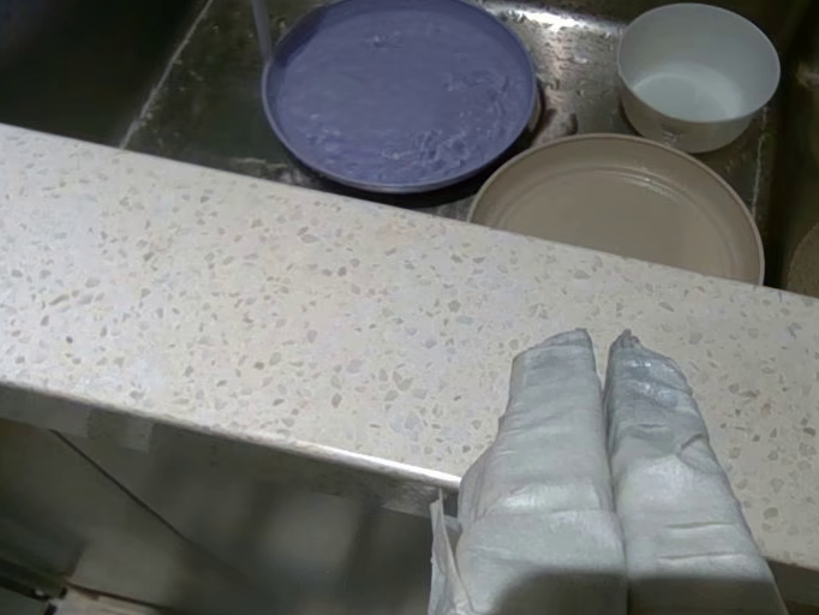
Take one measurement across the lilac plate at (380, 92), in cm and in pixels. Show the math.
Actual span ≈ 20.2 cm
Opposite edges: (261, 92), (539, 92)
Span in pixels = 539 - 261 = 278 px
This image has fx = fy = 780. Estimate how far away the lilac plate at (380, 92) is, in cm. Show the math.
Distance = focal length × actual span / span in pixels = 780 × 20.2 / 278 = 56.7 cm
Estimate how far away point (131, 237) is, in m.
0.266
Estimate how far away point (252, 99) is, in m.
0.582
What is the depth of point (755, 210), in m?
0.557
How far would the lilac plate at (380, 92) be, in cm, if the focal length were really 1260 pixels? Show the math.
Distance = focal length × actual span / span in pixels = 1260 × 20.2 / 278 = 91.6 cm
